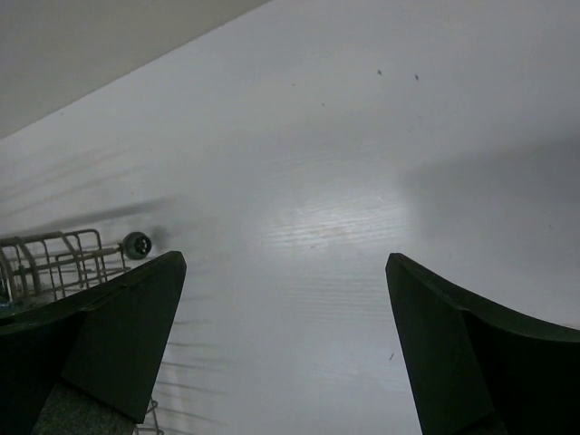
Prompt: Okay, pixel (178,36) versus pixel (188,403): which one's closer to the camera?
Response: Pixel (178,36)

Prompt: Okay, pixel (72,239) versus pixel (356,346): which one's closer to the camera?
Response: Pixel (356,346)

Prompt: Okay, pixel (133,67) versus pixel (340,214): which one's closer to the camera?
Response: Pixel (340,214)

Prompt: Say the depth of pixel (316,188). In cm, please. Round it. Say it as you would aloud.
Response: Thirty-four centimetres

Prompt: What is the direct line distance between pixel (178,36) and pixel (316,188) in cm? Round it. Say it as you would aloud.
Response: Twenty-three centimetres

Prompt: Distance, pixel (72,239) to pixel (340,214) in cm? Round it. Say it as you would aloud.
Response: Forty-six centimetres

